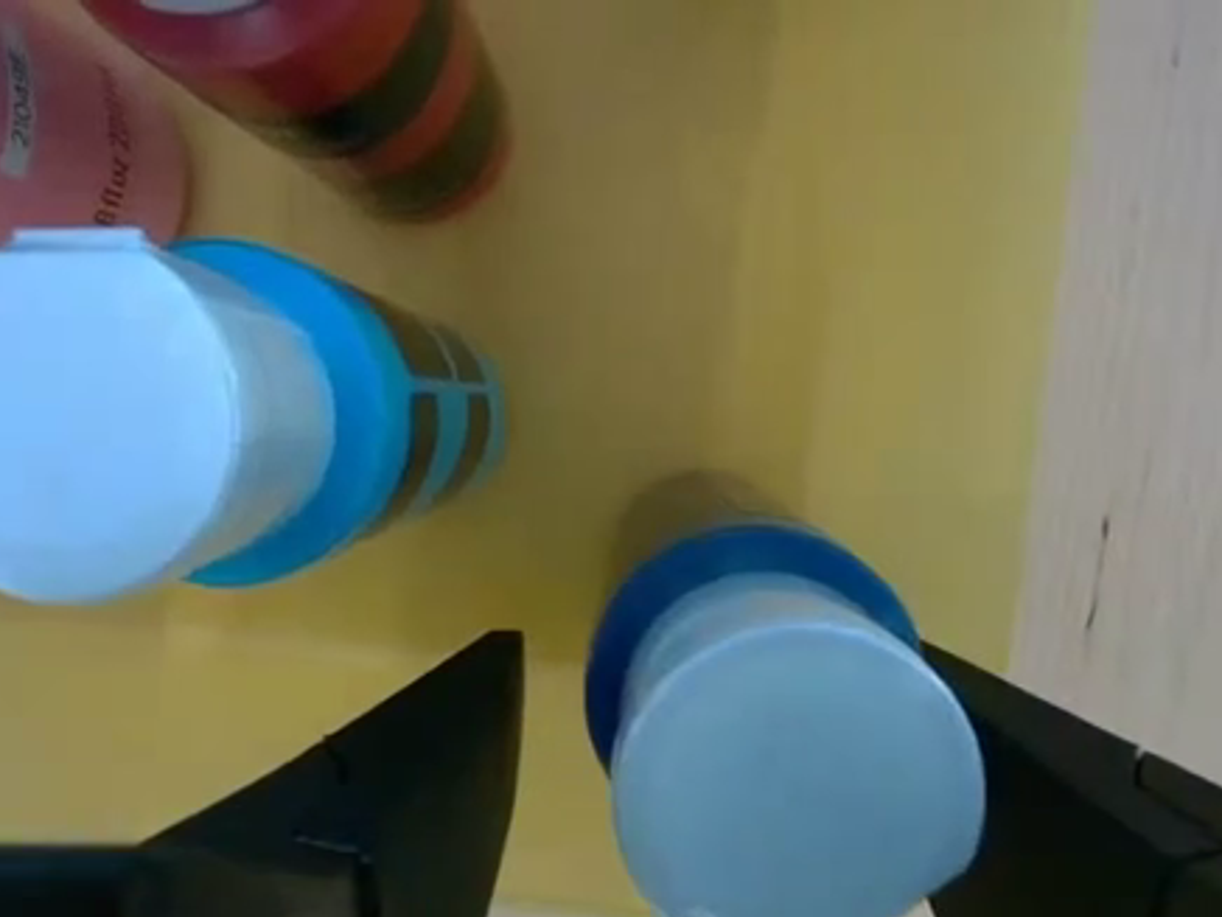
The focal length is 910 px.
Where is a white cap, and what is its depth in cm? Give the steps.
Location: (105, 394)
Opposite edges: (49, 231), (150, 585)
Size in pixels = √((150 − 49)² + (585 − 231)²) = 368 px
True size ≈ 2.6 cm
Distance from the camera = focal length × true size / size in pixels = 910 × 2.6 / 368 = 6.4 cm
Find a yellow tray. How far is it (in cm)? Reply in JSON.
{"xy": [746, 276], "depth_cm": 15.9}
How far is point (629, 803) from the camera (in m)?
0.064
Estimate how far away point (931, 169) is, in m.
0.156
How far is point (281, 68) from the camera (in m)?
0.091
